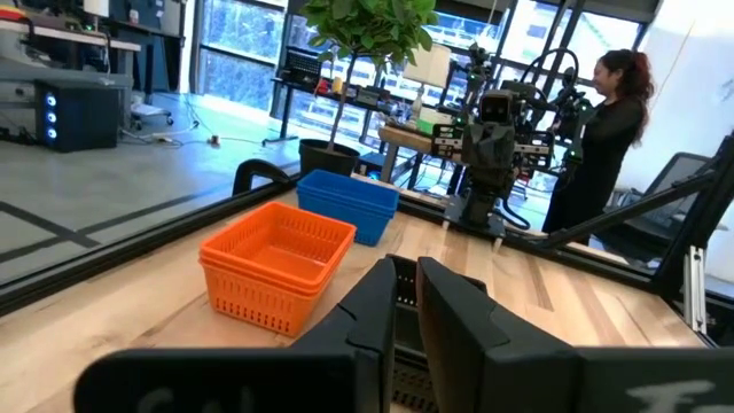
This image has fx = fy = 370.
To fit around the red-orange basket @ <289, 257>, the fingers should spread 4.6 inches.
From the viewpoint of this photo, the black basket @ <411, 384> is 11.2 inches away.
